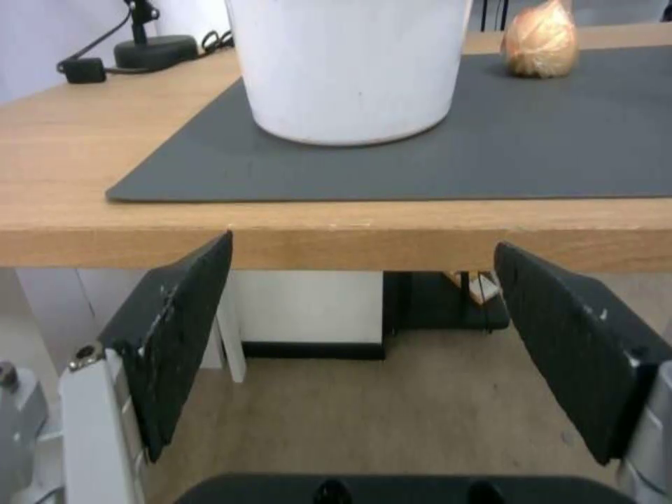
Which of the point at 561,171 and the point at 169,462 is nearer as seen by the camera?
the point at 561,171

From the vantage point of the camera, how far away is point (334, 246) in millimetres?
203

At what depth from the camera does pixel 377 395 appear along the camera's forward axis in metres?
1.064

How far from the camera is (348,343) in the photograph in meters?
1.164

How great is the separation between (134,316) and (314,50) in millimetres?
196

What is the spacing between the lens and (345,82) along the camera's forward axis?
24.9cm

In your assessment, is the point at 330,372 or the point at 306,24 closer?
the point at 306,24

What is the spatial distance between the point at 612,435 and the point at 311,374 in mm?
1097

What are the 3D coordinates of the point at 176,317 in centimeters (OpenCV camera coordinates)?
(-4.3, 1.3, 9.2)

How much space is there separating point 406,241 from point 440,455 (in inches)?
34.22

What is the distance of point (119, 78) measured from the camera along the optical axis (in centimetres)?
55.3

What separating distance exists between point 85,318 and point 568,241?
1241mm

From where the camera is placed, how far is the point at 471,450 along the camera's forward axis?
928 millimetres

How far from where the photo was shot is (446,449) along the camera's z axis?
93.1cm

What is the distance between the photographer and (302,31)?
0.766 feet

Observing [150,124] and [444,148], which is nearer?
[444,148]

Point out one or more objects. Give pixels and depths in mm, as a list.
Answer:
- table [336, 241]: 202 mm

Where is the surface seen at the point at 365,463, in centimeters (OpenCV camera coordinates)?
(8.2, 42.3, 91.8)
